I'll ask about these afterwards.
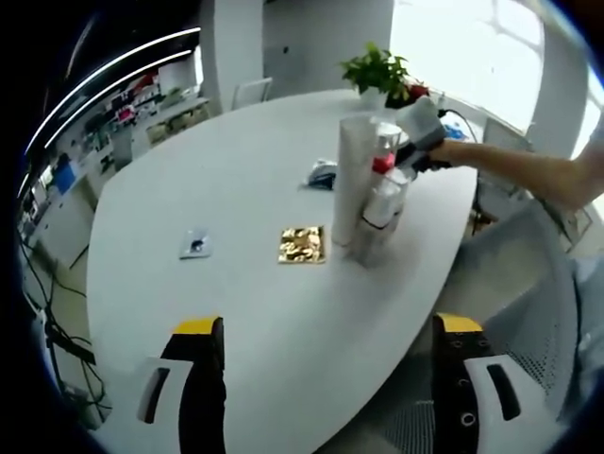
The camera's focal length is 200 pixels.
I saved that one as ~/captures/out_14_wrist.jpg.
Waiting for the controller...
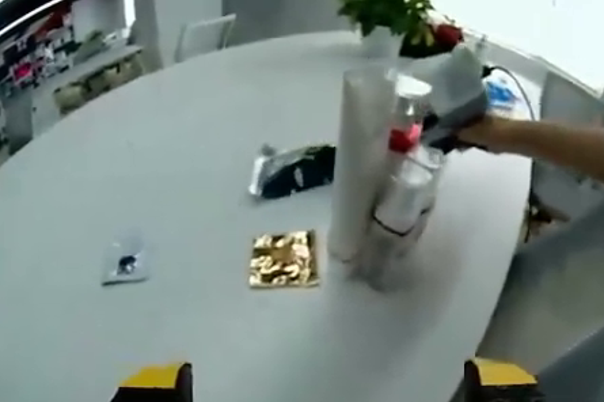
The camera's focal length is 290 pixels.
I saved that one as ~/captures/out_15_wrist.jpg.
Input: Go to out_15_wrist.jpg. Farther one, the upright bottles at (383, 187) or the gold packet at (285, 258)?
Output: gold packet
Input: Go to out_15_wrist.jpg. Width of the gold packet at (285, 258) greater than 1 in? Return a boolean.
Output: true
